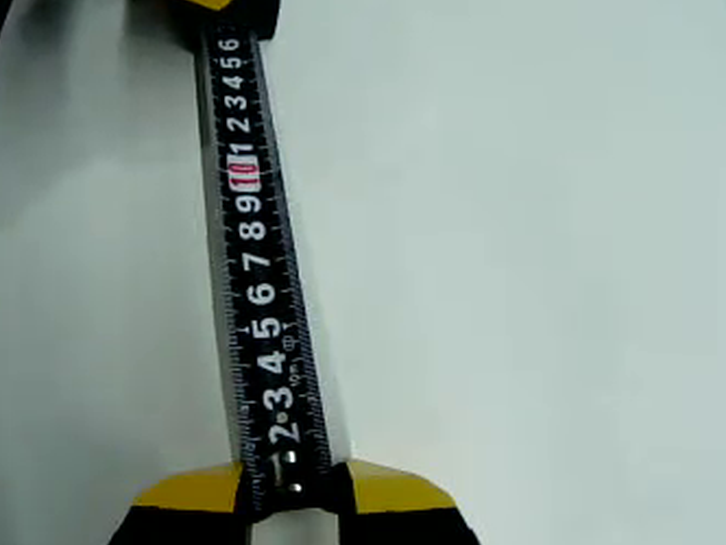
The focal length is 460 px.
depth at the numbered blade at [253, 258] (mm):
129
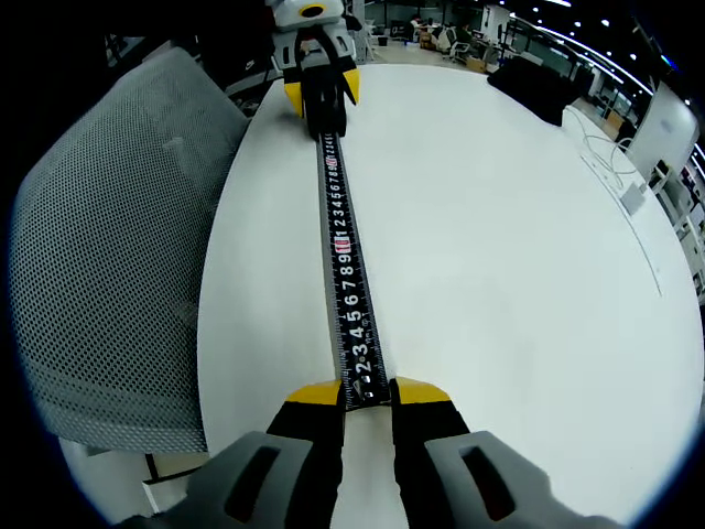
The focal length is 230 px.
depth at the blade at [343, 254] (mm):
157
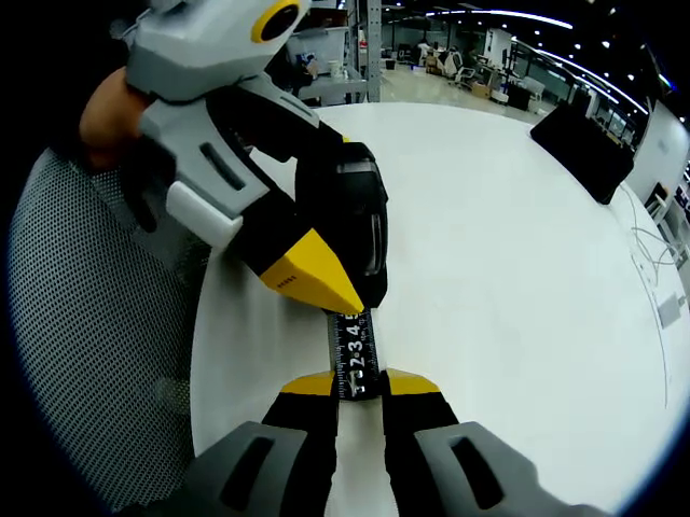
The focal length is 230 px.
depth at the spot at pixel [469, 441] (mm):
46
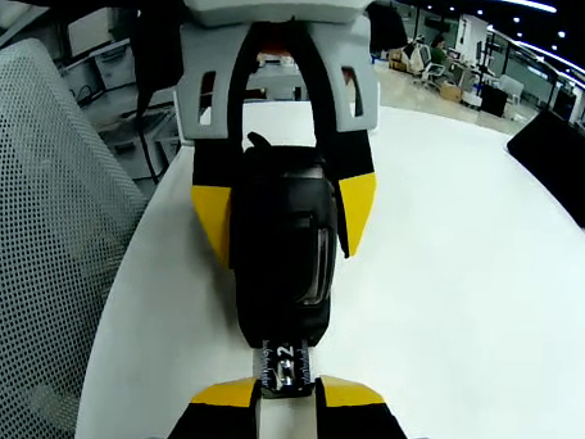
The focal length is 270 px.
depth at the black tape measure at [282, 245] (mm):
105
